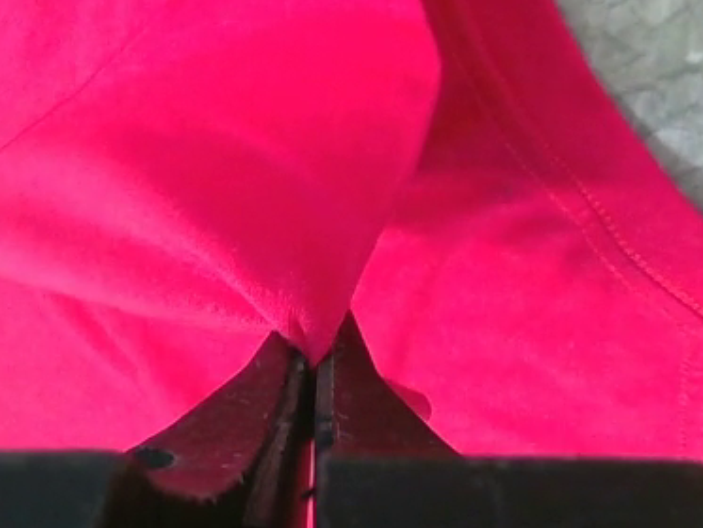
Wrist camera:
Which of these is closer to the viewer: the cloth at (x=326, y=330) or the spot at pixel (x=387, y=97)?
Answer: For the cloth at (x=326, y=330) versus the spot at pixel (x=387, y=97), closer to the camera is the cloth at (x=326, y=330).
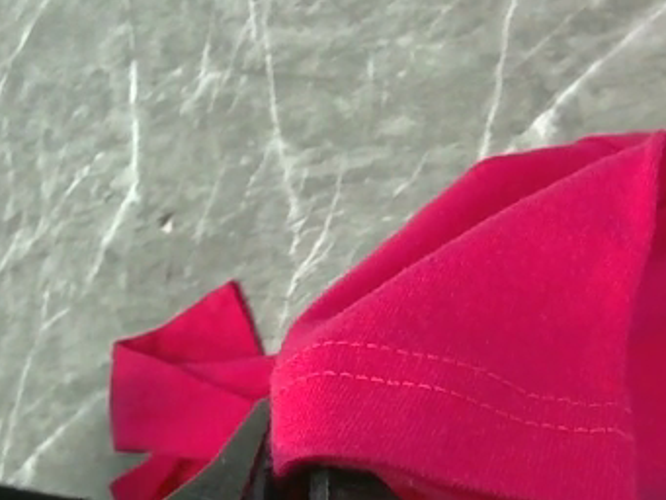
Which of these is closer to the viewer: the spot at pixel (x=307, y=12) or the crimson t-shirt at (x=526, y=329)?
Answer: For the spot at pixel (x=307, y=12) versus the crimson t-shirt at (x=526, y=329), closer to the camera is the crimson t-shirt at (x=526, y=329).
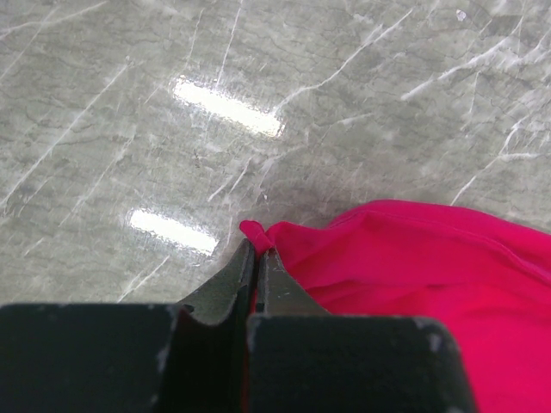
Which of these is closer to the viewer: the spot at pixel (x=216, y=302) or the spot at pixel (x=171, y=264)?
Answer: For the spot at pixel (x=216, y=302) versus the spot at pixel (x=171, y=264), closer to the camera is the spot at pixel (x=216, y=302).
